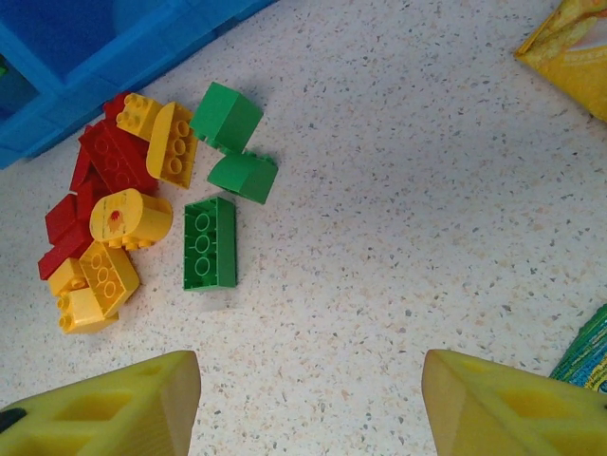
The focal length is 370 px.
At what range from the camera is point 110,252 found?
0.994ft

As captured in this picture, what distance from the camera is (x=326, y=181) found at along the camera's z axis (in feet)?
0.82

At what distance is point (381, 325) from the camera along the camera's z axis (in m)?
0.22

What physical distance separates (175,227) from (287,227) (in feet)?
0.35

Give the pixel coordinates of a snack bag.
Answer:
[569,43]

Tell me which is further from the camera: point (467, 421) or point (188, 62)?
point (188, 62)

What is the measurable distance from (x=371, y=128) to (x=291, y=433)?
0.655 feet

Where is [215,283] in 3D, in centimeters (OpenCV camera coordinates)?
(-6.1, 3.5, 25.4)

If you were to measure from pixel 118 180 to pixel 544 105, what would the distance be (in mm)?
307

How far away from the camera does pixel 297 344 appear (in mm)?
237

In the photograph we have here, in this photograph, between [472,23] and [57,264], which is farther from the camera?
[57,264]

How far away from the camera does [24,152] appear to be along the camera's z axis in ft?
1.29

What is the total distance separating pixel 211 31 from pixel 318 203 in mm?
191

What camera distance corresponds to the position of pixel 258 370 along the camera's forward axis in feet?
0.81

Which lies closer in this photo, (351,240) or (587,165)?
(587,165)

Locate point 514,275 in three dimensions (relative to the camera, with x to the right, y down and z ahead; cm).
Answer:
(10.8, 2.3, 19.1)

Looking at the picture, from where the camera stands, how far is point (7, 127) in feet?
1.20

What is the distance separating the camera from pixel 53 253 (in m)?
0.32
